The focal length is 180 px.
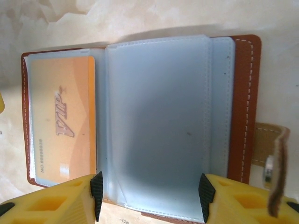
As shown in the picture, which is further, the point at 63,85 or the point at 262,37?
the point at 63,85

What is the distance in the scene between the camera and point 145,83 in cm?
9.9

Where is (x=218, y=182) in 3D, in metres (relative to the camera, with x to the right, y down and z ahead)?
(0.030, 0.030, 0.080)

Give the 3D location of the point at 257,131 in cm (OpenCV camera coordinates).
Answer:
(5.3, 0.9, 9.0)

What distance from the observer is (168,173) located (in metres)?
0.10

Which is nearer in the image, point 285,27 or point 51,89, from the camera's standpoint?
point 285,27

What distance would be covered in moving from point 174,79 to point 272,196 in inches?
2.49

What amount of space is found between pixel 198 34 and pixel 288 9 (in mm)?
39

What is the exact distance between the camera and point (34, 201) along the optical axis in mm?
66

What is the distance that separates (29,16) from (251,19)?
0.15 meters

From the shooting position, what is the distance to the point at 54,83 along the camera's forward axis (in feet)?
0.40

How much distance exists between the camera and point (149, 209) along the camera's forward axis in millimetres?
107

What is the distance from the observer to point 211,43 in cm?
8.5

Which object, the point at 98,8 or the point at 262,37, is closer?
the point at 262,37

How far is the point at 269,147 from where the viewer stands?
8.9cm

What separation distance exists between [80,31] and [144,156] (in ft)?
0.30

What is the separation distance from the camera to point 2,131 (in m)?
0.17

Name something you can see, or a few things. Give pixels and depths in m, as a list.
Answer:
- card holder [245, 93]: 0.089 m
